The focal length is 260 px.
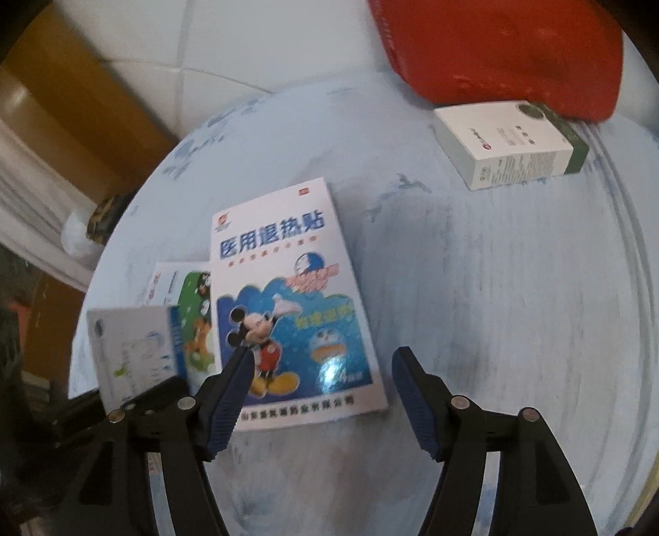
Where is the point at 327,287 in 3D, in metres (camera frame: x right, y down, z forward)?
(-0.001, 0.012, 0.168)

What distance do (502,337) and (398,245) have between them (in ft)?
0.29

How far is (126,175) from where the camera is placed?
0.45 metres

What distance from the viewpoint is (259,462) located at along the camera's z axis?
0.437 feet

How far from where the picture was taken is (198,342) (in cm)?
17.9

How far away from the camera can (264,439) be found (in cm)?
14.1

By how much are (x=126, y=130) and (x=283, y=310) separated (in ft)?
1.87

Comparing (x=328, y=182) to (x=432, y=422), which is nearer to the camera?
(x=432, y=422)

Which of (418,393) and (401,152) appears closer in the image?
(418,393)

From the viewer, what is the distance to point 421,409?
76mm

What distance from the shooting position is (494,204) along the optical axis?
0.511 ft

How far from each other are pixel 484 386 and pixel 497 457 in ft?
0.15

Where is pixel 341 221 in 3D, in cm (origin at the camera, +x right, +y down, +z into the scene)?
(0.9, -3.5, 19.1)

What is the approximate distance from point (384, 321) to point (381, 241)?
0.05m

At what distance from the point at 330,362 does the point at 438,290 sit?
0.08 metres

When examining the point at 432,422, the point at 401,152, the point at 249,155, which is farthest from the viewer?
the point at 249,155

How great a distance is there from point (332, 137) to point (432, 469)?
0.28 meters

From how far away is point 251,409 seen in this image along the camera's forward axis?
0.15 metres

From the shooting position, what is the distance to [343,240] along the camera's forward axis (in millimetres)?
180

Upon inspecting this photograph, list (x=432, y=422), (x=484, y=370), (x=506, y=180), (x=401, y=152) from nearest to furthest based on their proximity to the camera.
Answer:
(x=432, y=422) < (x=484, y=370) < (x=506, y=180) < (x=401, y=152)

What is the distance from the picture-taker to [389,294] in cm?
15.7

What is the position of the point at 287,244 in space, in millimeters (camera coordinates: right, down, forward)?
(-31, -18, 191)

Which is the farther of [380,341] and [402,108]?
[402,108]
